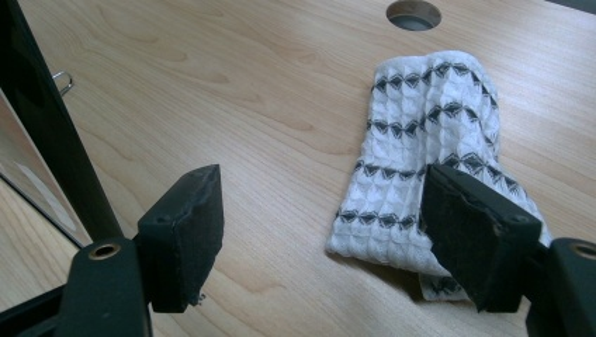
How far away does the surface at column 432, row 76 sit from the point where this was shot?
Answer: 0.191 m
So how far away from us is the surface at column 543, row 145 in this picture?
Answer: 0.201 m
If you stretched a string from the surface at column 402, row 14 straight to the surface at column 308, row 259, how long would it be?
Answer: 0.240 m
Can you tell how much farther the camera is from the surface at column 402, row 14 than from the surface at column 82, row 131?
Answer: 0.054 m
Does the surface at column 419, row 309 sit beyond the 0.08 m mark from the camera? True or false?
Answer: True
What is the distance between the camera and the surface at column 395, row 55?
Answer: 0.253 m
